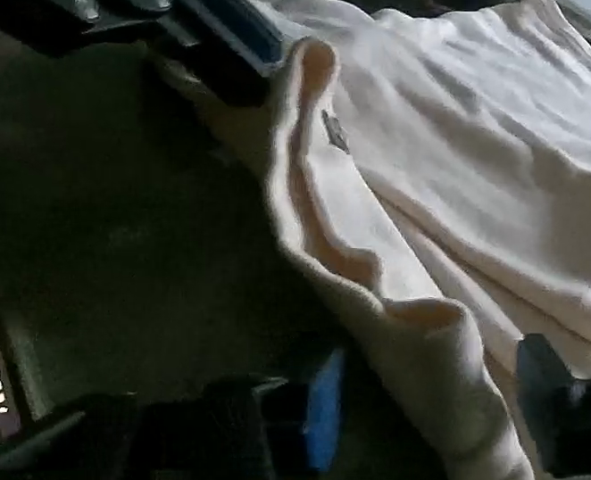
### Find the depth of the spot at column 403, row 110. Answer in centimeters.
about 25.0 centimeters

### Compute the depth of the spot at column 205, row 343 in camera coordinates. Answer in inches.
about 7.0 inches

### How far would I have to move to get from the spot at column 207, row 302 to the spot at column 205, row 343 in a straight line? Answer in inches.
about 0.6 inches

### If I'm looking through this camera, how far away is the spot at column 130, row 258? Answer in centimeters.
about 19.4 centimeters

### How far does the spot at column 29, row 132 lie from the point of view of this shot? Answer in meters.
about 0.224 meters

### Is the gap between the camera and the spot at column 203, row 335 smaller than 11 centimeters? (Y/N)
N

